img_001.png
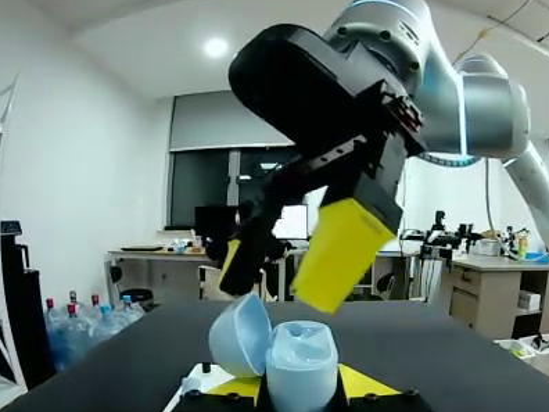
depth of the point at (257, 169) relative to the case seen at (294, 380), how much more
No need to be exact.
118 inches
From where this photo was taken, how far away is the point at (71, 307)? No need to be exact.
55 inches
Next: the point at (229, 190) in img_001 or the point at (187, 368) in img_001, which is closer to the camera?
the point at (187, 368) in img_001
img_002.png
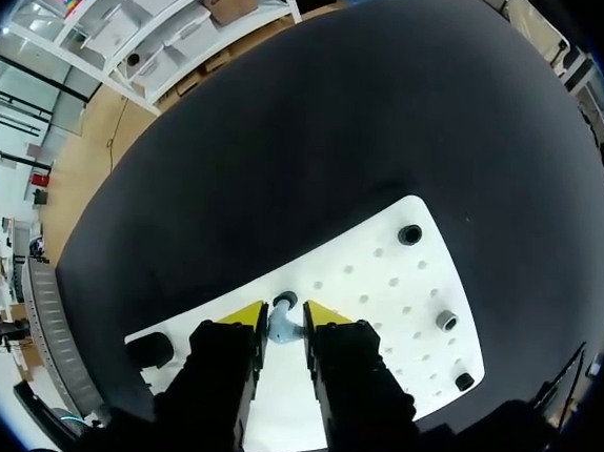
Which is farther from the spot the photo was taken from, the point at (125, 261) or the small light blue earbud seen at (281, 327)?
the point at (125, 261)
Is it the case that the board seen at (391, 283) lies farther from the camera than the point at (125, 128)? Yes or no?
no
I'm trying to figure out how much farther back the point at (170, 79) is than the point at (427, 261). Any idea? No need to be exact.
34 inches
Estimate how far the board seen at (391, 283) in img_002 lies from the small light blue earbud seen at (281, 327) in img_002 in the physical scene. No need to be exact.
3 inches
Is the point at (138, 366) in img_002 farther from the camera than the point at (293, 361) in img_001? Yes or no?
yes
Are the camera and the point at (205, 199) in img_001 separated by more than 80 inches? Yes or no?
yes
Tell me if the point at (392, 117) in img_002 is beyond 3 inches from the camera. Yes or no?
yes
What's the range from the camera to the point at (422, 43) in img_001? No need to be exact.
8 inches
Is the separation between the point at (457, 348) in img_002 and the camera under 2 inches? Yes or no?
no
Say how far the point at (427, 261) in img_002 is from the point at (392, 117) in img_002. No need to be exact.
4 inches
